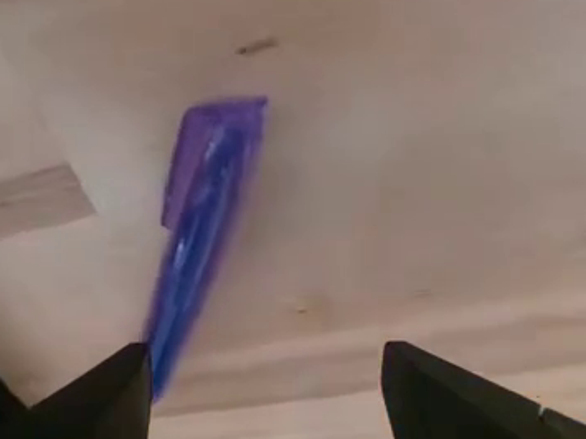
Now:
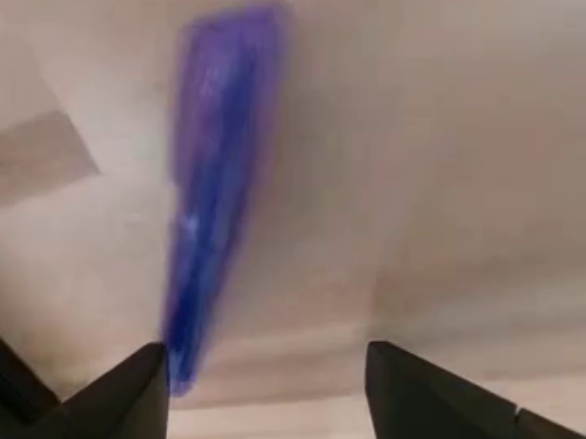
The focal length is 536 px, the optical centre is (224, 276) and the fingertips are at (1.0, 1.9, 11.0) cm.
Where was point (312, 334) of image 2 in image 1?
[271, 349]
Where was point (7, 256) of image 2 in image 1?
out of view
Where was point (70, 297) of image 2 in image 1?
[52, 320]
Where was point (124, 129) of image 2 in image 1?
[121, 180]
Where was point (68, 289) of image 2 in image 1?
[51, 313]
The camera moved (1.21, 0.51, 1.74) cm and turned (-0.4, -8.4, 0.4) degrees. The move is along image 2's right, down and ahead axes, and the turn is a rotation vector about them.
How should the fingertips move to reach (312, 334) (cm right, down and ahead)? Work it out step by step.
Match in image 1: (271, 349)
Lens distortion: small
Without the rotation = (271, 349) rotated by (0.4, 8.4, -0.4) degrees = (352, 346)
Shift in x = 352 - 312 = 40 px
Pixels from centre = 352 - 224 = 128 px
Depth = (focal length * move right - pixels from centre * move ahead) / shift = (536 * 1.21 - 128 * 1.74) / 40 = (648.56 - 222.72) / 40 = 425.84 / 40 = 10.6 cm
Right of the camera = (x - centre x) * depth / focal length = (312 - 224) * 10.6 / 536 = 1.7 cm
Down from the camera = (y - centre y) * depth / focal length = (334 - 276) * 10.6 / 536 = 1.1 cm
From the fingertips = (right, down, depth) - fingertips = (1.7, 1.1, 10.6) - (1.0, 1.9, 11.0) = (0.7, -0.8, -0.4) cm
Is that point where the fingertips would close? yes
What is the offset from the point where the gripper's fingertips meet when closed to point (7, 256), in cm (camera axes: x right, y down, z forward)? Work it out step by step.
Match in image 1: out of view, so can't triangulate
Estimated depth ~ 11.5 cm
Right of the camera = (x - centre x) * depth / focal length = (7 - 224) * 11.5 / 536 = -4.7 cm
Down from the camera = (y - centre y) * depth / focal length = (256 - 276) * 11.5 / 536 = -0.4 cm
From the fingertips = (right, down, depth) - fingertips = (-4.7, -0.4, 11.5) - (1.0, 1.9, 11.0) = (-5.7, -2.3, 0.5) cm
Is that point where the fingertips would close? no
